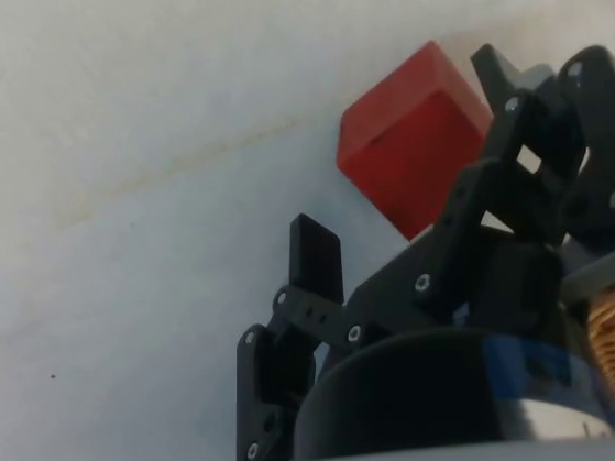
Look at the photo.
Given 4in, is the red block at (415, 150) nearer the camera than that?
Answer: no
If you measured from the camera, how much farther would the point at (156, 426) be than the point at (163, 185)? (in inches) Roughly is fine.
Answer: about 4in
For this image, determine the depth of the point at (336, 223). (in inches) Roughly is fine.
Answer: about 13in
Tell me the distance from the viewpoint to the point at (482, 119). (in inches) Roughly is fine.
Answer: about 10in
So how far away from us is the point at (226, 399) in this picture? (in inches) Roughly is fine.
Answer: about 16in
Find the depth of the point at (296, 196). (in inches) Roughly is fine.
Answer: about 12in
